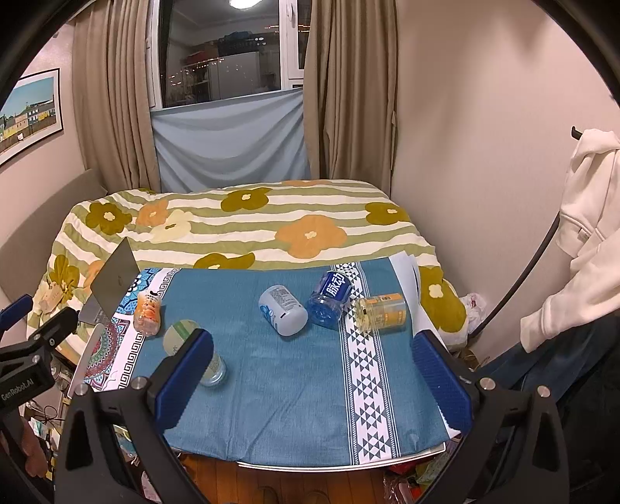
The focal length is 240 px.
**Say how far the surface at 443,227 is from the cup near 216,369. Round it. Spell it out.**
one hundred six centimetres

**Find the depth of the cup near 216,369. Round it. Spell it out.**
thirty-three centimetres

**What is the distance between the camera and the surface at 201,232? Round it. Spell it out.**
one hundred one centimetres

